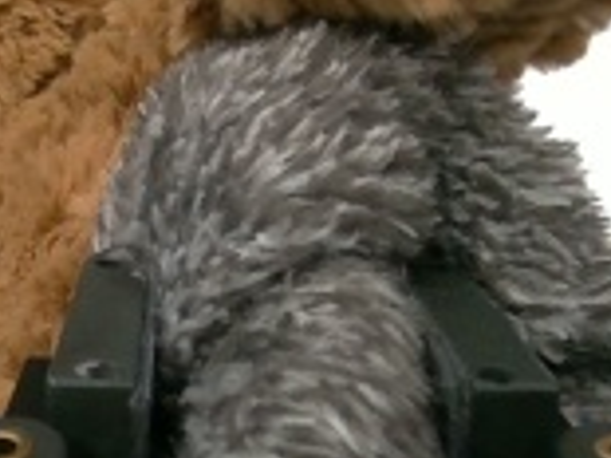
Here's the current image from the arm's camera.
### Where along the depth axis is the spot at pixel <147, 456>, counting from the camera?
74 mm

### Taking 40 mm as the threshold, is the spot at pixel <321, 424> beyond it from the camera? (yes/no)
Yes

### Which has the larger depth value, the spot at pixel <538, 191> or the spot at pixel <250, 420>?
The spot at pixel <538, 191>

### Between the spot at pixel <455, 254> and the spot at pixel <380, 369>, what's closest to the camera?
The spot at pixel <380, 369>

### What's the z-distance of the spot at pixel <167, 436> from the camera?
78 mm

